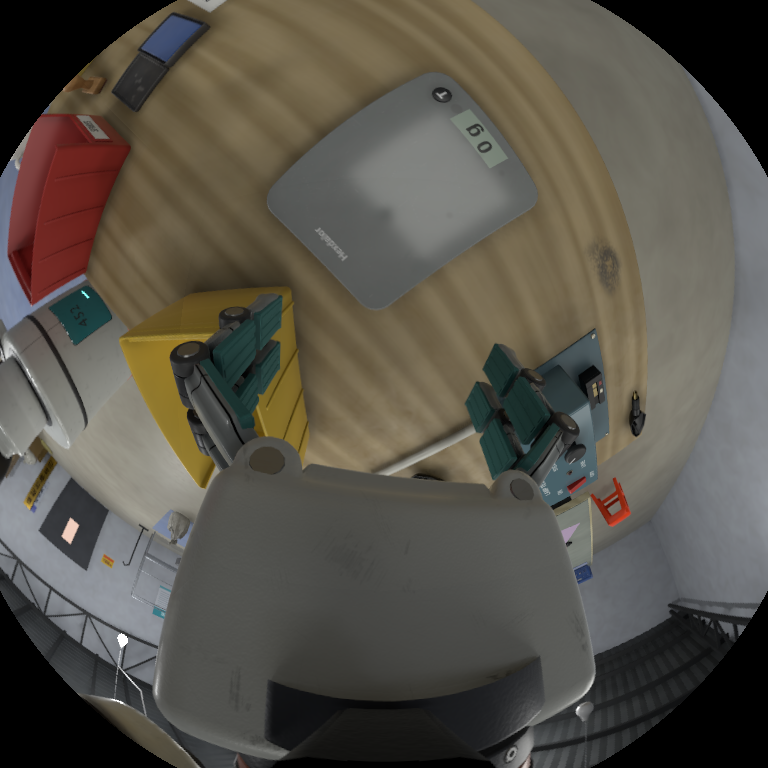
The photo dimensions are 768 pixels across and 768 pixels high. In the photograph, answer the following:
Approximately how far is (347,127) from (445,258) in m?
0.157

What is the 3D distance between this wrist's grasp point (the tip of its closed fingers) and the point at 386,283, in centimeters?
12.3

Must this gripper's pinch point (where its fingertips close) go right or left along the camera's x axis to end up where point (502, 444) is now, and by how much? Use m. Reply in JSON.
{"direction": "right", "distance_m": 0.058}

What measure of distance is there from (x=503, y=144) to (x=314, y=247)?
0.209 metres

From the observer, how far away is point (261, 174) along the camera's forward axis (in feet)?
0.600

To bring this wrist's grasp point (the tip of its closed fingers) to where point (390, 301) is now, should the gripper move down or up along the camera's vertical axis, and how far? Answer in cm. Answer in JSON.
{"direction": "up", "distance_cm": 6.5}

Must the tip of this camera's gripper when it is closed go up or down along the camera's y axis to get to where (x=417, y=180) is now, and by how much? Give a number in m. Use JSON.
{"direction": "up", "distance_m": 0.162}

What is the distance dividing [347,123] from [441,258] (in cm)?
15.9

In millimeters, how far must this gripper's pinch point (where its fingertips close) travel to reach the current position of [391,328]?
148

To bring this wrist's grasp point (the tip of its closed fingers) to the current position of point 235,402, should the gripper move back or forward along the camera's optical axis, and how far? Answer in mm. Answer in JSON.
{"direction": "back", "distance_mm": 87}

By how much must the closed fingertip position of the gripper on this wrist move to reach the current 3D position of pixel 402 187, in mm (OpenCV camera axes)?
(16, -156, 38)

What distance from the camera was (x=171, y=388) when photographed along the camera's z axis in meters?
0.237

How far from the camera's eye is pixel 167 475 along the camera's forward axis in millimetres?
1961

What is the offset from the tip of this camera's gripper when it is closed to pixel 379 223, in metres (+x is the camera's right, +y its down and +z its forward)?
(-0.004, -0.128, 0.059)

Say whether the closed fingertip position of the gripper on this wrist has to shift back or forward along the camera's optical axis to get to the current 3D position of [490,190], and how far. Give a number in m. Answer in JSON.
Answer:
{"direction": "forward", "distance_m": 0.034}

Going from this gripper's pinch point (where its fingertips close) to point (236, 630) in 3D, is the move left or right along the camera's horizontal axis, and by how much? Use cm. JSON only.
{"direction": "left", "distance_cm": 2.1}

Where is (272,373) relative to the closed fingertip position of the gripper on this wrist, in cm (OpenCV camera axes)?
(-6.3, 1.1, -0.9)

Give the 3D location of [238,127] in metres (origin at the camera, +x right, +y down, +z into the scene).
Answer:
(-0.148, -0.261, 0.145)

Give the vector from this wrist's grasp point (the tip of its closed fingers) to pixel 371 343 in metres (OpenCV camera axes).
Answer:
(-0.015, -0.030, 0.152)

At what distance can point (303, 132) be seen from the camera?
160mm
